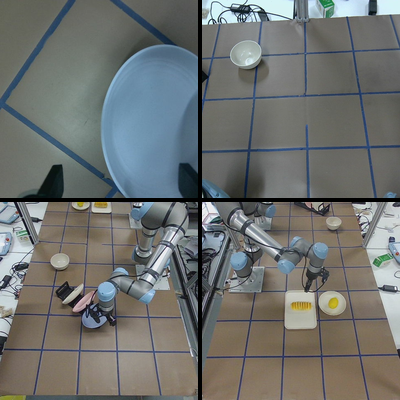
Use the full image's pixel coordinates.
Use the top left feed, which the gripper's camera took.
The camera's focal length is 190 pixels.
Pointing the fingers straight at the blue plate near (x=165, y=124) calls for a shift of 0.080 meters right and 0.006 meters up.
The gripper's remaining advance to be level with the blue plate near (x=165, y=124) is 0.134 meters.
